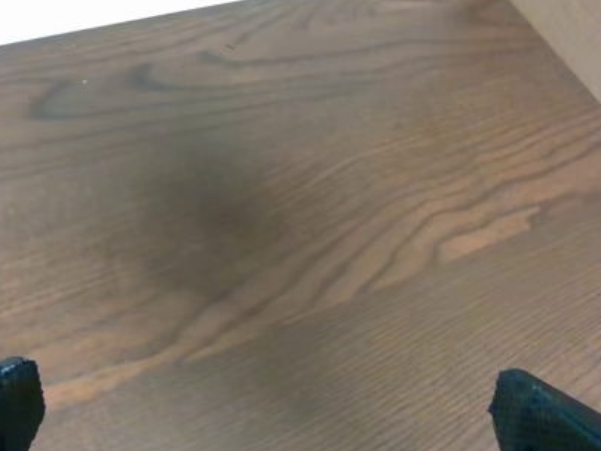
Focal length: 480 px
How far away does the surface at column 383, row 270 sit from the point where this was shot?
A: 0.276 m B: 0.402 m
B
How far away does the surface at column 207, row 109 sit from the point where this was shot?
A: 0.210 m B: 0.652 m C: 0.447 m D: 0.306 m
C
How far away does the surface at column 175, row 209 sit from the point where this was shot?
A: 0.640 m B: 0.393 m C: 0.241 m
B
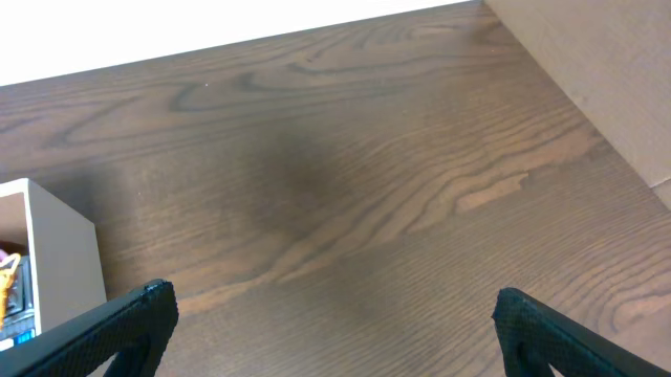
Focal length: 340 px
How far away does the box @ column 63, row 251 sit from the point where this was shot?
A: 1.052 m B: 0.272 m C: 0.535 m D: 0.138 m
B
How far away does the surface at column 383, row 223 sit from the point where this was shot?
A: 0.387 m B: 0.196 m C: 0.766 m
A
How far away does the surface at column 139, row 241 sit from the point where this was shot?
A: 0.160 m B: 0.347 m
B
